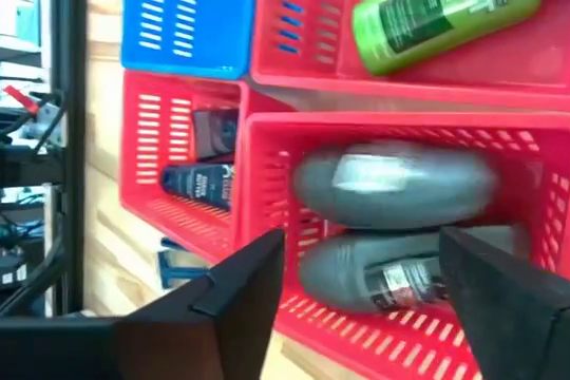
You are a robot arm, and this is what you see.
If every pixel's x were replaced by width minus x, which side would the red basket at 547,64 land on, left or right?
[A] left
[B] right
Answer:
A
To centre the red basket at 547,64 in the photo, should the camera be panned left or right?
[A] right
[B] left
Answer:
A
